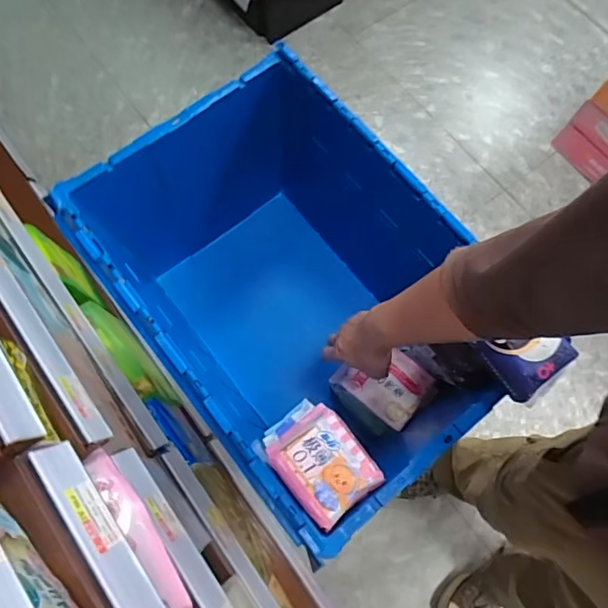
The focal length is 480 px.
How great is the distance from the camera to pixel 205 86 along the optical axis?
172.4 cm

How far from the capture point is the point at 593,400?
1.46m

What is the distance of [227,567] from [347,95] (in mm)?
1655

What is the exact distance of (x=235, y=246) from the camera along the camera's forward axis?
3.398 ft

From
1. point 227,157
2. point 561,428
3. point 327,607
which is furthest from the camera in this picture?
point 561,428

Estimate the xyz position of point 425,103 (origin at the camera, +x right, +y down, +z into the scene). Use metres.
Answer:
(0.457, -0.752, 1.819)

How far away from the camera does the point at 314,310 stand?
107.5cm

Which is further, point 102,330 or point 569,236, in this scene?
point 102,330

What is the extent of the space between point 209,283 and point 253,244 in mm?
126

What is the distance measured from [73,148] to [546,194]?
5.503 feet

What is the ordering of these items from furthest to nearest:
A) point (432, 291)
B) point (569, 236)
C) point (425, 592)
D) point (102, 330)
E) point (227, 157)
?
point (425, 592) → point (102, 330) → point (227, 157) → point (432, 291) → point (569, 236)

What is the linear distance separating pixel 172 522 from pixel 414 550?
3.029 feet

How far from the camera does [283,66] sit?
2.395 ft

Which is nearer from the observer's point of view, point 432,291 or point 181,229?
point 432,291

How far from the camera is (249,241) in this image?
104.0 cm

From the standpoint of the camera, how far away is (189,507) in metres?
0.82

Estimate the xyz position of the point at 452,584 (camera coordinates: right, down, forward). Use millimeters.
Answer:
(388, 734, 1266)

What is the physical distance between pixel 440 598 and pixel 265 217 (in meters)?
1.09

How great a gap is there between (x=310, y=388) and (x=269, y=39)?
4.971 feet

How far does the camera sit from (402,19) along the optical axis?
192.3 centimetres

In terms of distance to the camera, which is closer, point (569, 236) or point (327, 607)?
point (569, 236)

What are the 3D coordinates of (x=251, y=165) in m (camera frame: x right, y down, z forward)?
(-0.098, -0.259, 0.909)

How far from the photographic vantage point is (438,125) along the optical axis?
1779 millimetres
